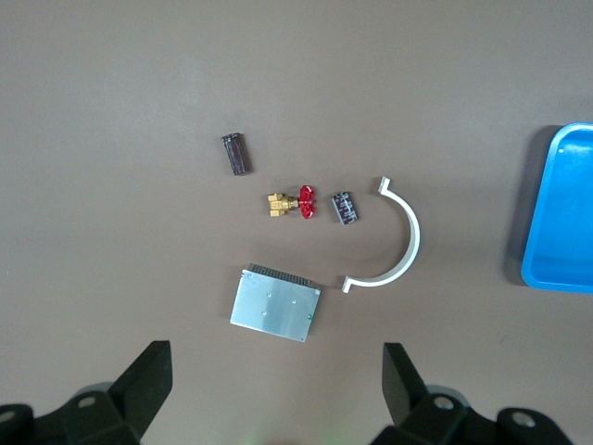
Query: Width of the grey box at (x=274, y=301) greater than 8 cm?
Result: yes
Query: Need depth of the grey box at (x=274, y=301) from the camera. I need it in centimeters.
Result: 58.6 cm from the camera.
